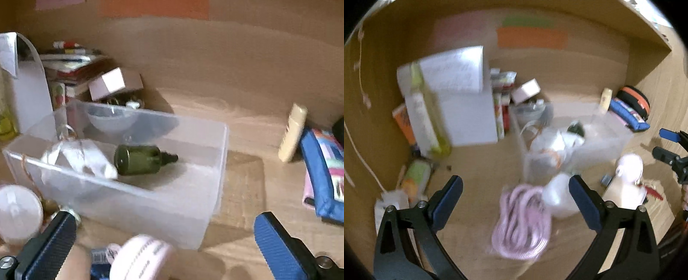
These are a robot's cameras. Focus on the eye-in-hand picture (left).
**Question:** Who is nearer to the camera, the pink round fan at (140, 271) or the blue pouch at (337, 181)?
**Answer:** the pink round fan

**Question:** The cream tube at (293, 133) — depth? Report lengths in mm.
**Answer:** 330 mm

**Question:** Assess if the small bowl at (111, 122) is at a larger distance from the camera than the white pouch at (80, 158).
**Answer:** yep

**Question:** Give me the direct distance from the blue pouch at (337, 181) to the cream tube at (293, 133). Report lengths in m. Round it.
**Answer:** 0.12 m

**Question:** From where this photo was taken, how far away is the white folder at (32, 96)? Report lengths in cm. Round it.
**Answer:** 35 cm

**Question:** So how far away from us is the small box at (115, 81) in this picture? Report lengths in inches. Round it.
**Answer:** 14 in

